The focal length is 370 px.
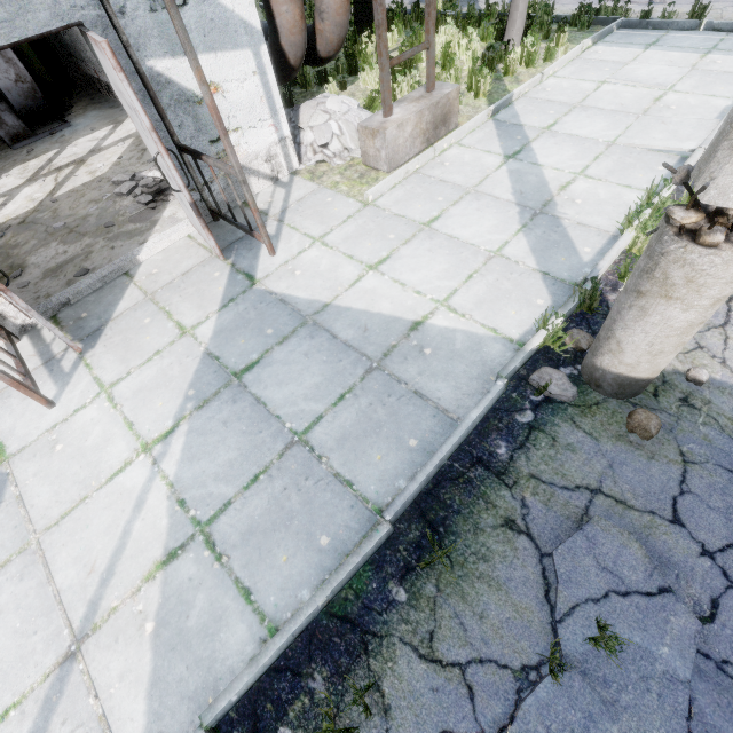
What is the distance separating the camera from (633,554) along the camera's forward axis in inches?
89.7

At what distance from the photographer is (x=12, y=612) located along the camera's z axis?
266cm

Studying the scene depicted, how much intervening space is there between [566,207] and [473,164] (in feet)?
5.36

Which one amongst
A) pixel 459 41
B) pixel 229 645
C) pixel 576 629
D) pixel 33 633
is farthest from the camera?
pixel 459 41

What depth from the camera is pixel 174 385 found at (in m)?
3.71

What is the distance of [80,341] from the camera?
4.30 meters

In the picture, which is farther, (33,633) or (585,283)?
(585,283)

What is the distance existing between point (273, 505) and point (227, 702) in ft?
3.72

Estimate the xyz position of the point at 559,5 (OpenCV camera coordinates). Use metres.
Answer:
(4.99, -9.34, 9.48)

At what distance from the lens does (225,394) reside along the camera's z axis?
356 cm

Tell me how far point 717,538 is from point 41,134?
13.3 m

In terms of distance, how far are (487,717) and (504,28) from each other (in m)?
11.7

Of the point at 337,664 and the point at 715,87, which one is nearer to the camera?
the point at 337,664

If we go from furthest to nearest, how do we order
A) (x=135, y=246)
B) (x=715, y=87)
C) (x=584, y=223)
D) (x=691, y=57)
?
(x=691, y=57) > (x=715, y=87) > (x=135, y=246) > (x=584, y=223)

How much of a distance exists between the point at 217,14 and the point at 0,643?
639 centimetres

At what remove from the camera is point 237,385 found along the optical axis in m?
3.60

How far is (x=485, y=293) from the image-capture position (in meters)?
3.87

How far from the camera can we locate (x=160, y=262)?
5.04 meters

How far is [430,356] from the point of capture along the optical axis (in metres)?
3.49

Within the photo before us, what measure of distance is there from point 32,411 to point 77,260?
2.50 m

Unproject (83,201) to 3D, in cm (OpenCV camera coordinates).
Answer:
(-486, -283, 628)

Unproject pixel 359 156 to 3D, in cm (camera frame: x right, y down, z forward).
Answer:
(-12, -347, 606)

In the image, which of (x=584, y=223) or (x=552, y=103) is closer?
(x=584, y=223)
